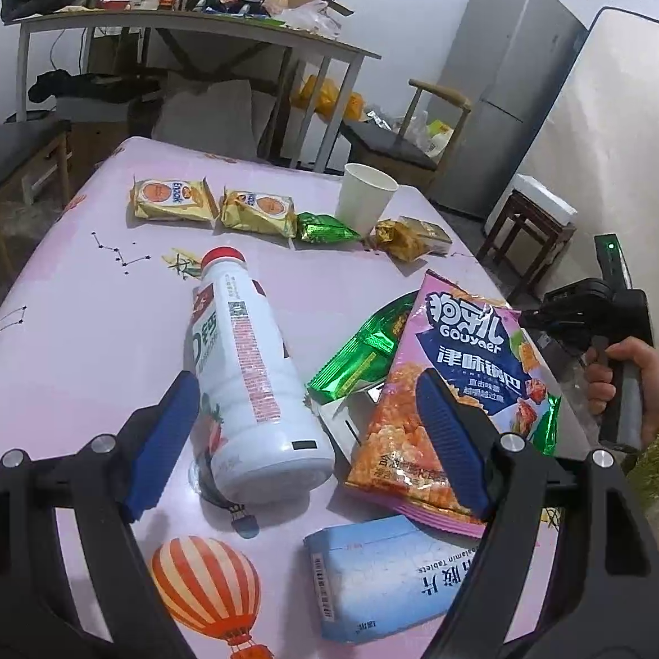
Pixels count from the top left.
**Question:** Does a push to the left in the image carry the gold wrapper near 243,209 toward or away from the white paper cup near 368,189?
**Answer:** away from

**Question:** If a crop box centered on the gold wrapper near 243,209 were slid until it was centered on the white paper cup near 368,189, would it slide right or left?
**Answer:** right

